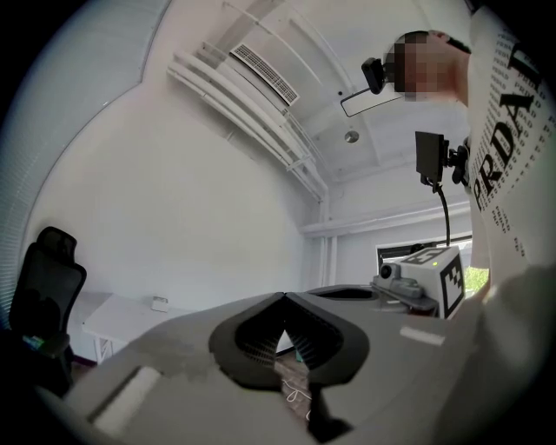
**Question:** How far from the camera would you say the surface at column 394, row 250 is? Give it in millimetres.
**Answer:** Somewhere near 1735 mm.

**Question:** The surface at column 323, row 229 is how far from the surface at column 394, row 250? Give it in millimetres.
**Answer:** Looks like 1284 mm.

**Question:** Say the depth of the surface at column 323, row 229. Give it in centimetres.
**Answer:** Depth: 211.4 cm.

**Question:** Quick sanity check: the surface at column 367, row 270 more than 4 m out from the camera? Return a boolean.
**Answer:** false

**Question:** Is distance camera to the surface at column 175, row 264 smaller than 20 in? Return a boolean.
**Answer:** false

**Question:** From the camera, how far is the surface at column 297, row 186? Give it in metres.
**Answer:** It's about 2.679 m away.

